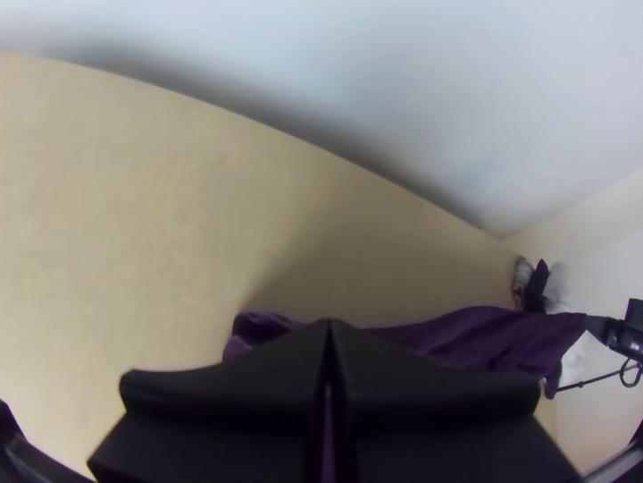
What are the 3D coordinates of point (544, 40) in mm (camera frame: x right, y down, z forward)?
(388, -356, 345)

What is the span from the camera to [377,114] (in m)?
0.54

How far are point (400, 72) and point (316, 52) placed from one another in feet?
0.47

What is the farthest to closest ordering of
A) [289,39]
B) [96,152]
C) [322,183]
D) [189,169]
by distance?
[289,39]
[322,183]
[189,169]
[96,152]

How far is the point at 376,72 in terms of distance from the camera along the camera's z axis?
45.3 cm

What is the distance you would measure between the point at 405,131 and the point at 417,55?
7.23 inches

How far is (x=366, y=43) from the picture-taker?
15.82 inches

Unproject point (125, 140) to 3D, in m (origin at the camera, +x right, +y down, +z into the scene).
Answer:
(-0.162, -0.083, 0.207)

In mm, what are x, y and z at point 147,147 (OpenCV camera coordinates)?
(-144, -79, 218)

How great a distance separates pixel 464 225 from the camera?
0.54 meters

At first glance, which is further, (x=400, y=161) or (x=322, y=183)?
(x=400, y=161)

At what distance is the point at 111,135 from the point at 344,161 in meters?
0.27

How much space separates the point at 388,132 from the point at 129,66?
50.5 centimetres

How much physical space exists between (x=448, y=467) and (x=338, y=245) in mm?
278

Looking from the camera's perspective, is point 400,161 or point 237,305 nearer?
point 237,305

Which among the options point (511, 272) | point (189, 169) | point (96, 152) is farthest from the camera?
point (511, 272)

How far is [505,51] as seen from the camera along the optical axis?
384mm

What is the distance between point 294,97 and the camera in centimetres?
49.6

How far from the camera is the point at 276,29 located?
375mm

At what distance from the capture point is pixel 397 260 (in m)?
0.36

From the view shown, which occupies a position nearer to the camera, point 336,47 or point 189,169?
point 189,169

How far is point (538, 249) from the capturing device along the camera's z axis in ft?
3.40

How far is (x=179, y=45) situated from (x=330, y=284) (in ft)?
1.40
